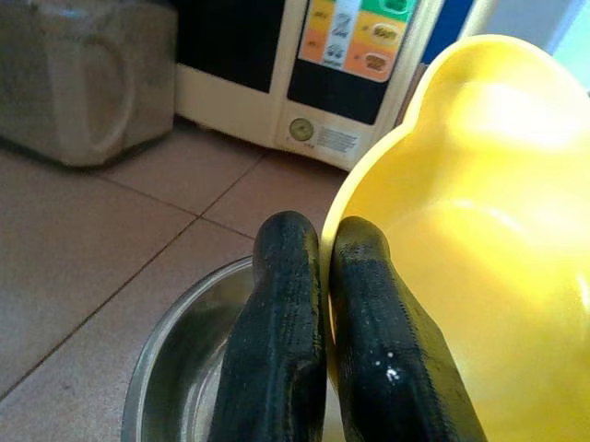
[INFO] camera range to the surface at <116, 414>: 14.5 cm.
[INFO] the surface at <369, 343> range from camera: 6.0 cm.
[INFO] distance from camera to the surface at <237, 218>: 26.3 cm.
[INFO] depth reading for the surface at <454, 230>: 14.8 cm.
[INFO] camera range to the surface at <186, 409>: 14.2 cm.
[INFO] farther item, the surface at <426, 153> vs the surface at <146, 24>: The surface at <146, 24>.
